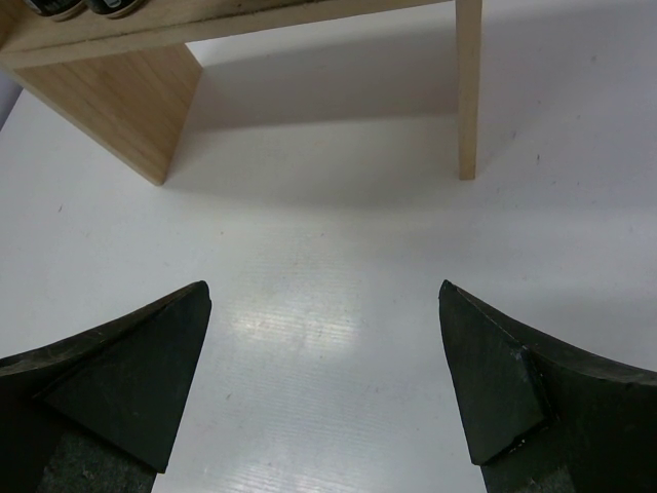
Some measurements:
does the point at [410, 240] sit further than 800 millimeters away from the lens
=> no
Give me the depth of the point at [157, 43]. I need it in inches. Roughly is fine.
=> 11 inches
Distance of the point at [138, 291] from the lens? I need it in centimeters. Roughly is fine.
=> 47 centimeters
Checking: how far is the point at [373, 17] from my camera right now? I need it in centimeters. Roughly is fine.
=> 52 centimeters
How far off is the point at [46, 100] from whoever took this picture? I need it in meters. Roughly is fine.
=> 0.38 meters
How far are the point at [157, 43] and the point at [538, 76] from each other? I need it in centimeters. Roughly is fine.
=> 37 centimeters
